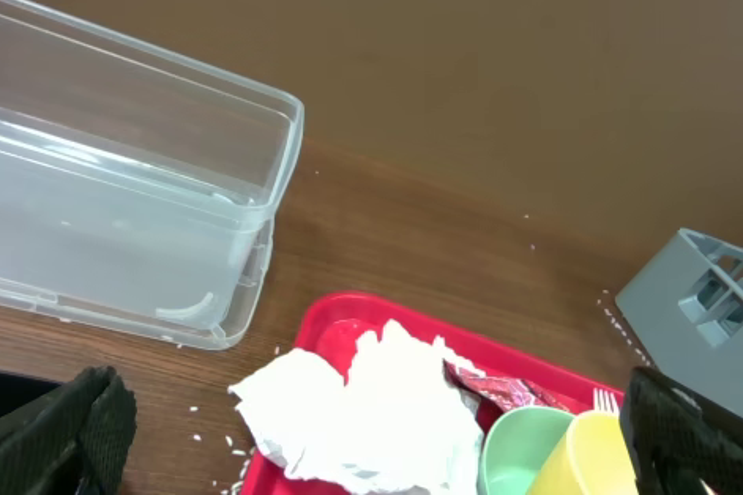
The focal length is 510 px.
- If the two objects were slid sideways until they lined up along the camera's line of sight, which would be blocked from view, the red wrapper near [511, 393] or the yellow cup near [571, 470]?
= the red wrapper
- Suppose another picture is butted against this photo's right edge. Is the green bowl near [529, 429] nearer that shared border than the opposite edge?
= yes
- I want a half-size crop that excludes the red wrapper near [511, 393]. Which half do I discard, left or right?
= right
- Would you need to add to the red wrapper near [511, 393]'s x-coordinate to reach the centre's x?
= no
